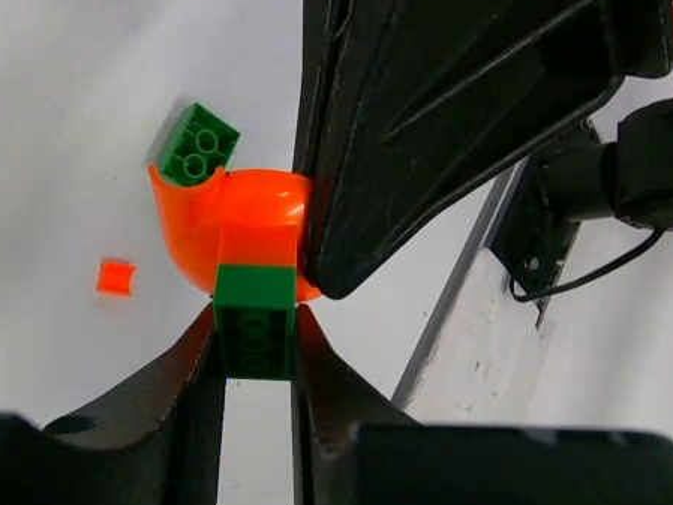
Depth-wise, of the spot at [552, 128] and the spot at [415, 382], the nearer is the spot at [552, 128].
The range from the camera to the spot at [469, 393] is 0.462 m.
For the spot at [125, 72] versus the spot at [453, 328], the deeper object is the spot at [453, 328].
Of the spot at [480, 12] and the spot at [114, 195], the lower depth value goes to the spot at [480, 12].
The actual distance between the spot at [114, 195] and the spot at [552, 128] is close to 0.238 m.
